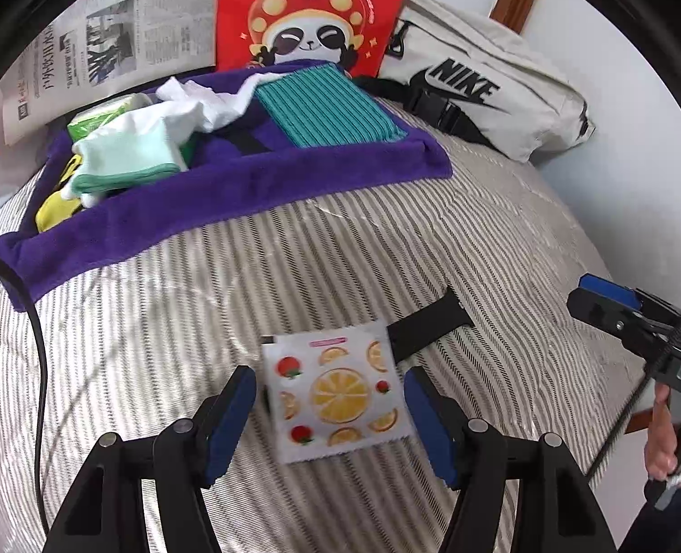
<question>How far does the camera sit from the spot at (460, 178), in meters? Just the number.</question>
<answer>0.258</answer>
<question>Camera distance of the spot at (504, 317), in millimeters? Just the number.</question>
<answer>174</answer>
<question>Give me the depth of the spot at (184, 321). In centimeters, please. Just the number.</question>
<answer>12.8</answer>
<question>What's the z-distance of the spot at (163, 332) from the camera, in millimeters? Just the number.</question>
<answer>122</answer>
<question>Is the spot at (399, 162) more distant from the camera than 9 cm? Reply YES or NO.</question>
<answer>YES</answer>
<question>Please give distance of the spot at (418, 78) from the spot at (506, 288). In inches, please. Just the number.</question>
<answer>12.2</answer>
